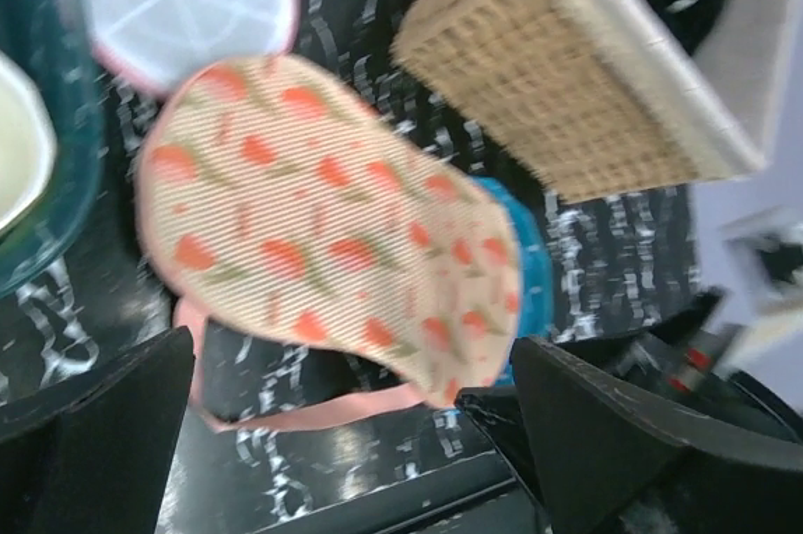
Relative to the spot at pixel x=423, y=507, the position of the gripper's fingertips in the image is higher.
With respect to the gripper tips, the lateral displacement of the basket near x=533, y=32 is 11.9 cm to the right.
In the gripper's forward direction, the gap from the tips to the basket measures 29.1 cm.
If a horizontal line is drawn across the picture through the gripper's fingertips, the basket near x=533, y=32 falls above it.
